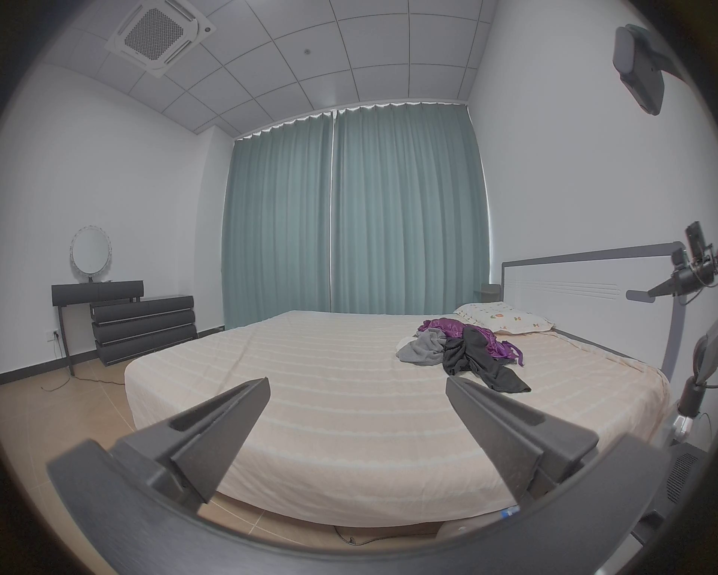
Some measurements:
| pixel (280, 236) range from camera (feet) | 7 |
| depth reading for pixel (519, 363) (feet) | 2 |
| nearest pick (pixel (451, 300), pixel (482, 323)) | pixel (482, 323) |
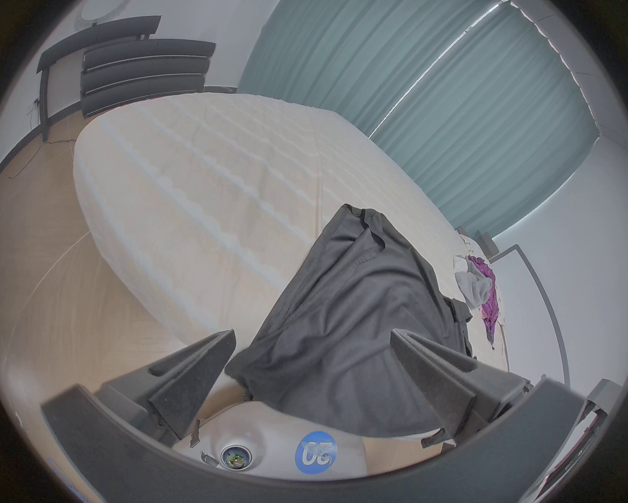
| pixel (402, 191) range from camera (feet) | 2 |
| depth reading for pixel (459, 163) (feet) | 4 |
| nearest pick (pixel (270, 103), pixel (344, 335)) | pixel (344, 335) |
